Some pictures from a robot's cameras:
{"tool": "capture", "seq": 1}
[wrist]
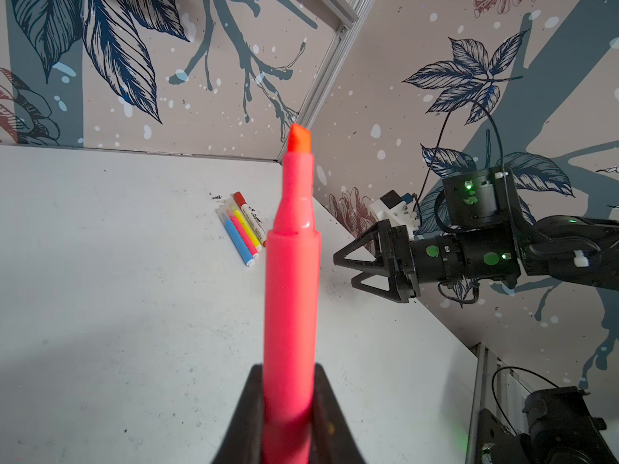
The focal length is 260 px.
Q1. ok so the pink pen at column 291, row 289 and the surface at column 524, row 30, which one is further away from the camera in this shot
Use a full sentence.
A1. Of the pink pen at column 291, row 289 and the surface at column 524, row 30, the camera is farther from the surface at column 524, row 30.

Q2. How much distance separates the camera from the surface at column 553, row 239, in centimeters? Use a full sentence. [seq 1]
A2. The camera is separated from the surface at column 553, row 239 by 29.4 cm.

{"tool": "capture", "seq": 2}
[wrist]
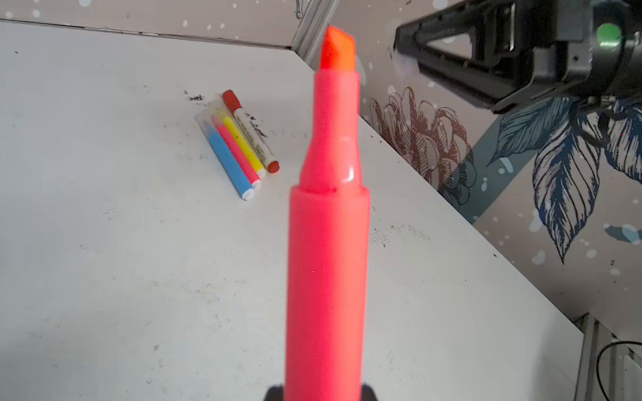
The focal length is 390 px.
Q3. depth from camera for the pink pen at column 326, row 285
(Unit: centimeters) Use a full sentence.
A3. The pink pen at column 326, row 285 has a depth from the camera of 6.7 cm.

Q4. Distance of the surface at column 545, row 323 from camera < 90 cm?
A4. Yes

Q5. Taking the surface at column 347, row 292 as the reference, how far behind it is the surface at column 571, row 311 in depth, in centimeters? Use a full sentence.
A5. Seen from the camera, the surface at column 571, row 311 lies further off than the surface at column 347, row 292 by about 59.8 cm.

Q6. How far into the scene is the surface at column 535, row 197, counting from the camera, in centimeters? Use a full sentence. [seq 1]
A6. Looking through the camera, the surface at column 535, row 197 is about 56.7 cm away.

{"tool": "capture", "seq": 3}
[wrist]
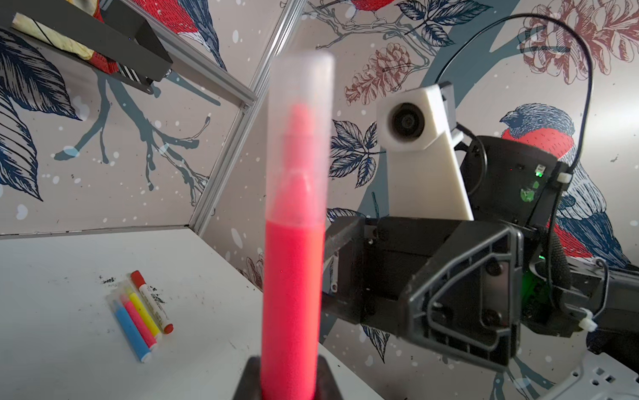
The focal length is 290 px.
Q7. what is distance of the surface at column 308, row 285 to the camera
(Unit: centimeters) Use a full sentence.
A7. Along the camera's viewing axis, the surface at column 308, row 285 is 6.7 cm out.

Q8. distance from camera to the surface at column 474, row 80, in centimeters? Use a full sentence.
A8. The surface at column 474, row 80 appears at a camera distance of 66.6 cm.

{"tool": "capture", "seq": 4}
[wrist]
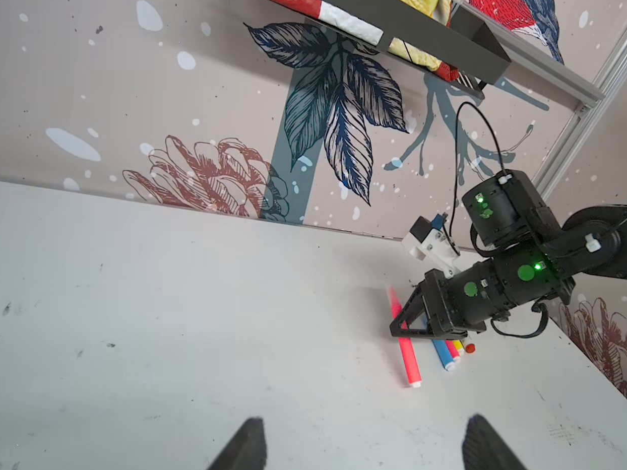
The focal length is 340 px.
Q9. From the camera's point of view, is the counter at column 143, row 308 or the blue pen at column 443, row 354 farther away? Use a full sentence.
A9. In terms of distance to the camera, between the blue pen at column 443, row 354 and the counter at column 143, row 308 the larger belongs to the blue pen.

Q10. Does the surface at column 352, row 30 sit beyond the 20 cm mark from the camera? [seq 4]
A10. Yes

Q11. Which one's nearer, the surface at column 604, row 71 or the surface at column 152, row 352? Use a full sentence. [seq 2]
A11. Depth-wise, of the surface at column 604, row 71 and the surface at column 152, row 352, the nearer is the surface at column 604, row 71.

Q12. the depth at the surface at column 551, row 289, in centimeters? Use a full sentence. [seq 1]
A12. Measured from the camera, the surface at column 551, row 289 is 57.9 cm away.

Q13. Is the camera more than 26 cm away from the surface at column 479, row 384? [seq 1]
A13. Yes

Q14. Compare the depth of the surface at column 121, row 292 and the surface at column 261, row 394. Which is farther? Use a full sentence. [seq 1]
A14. Out of the surface at column 121, row 292 and the surface at column 261, row 394, the one further from the camera is the surface at column 121, row 292.

